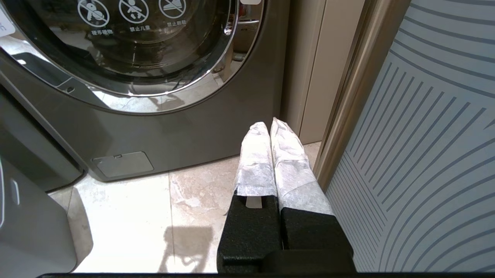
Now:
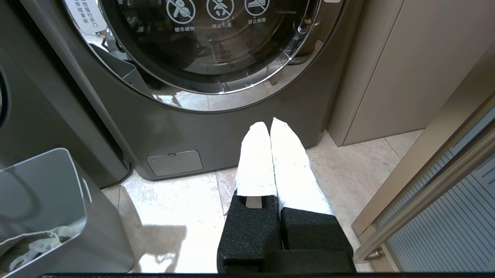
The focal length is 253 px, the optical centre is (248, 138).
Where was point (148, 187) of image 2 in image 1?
[100, 189]
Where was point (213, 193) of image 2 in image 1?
[164, 194]
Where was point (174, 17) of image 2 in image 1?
[89, 20]
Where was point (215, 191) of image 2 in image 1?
[166, 192]
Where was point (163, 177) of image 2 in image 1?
[114, 178]
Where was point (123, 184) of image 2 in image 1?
[75, 186]
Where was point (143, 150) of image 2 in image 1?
[87, 151]
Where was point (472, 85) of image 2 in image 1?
[347, 84]
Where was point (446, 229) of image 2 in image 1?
[352, 226]
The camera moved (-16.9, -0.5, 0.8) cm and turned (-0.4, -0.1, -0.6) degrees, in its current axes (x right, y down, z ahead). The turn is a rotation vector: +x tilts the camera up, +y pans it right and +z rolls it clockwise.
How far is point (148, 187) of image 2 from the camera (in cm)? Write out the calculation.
In image 1: (100, 189)
Lens distortion: small
Corrected for the turn = (100, 189) rotated by (0.4, 0.1, 0.6) degrees = (100, 186)
Shift in x = 100 - 148 = -48 px
Pixels from centre = 100 - 248 = -148 px
Depth = (focal length * move right - pixels from centre * move ahead) / shift = (253 * (-16.9) - (-148) * 0.8) / (-48) = (-4275.7 - (-118.4)) / (-48) = -4157.3 / (-48) = 86.6 cm
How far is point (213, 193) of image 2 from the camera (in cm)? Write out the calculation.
In image 1: (164, 194)
Lens distortion: small
Corrected for the turn = (164, 194) rotated by (0.4, 0.1, 0.6) degrees = (164, 191)
Shift in x = 164 - 213 = -49 px
Pixels from centre = 164 - 248 = -84 px
Depth = (focal length * move right - pixels from centre * move ahead) / shift = (253 * (-16.9) - (-84) * 0.8) / (-49) = (-4275.7 - (-67.2)) / (-49) = -4208.5 / (-49) = 85.9 cm
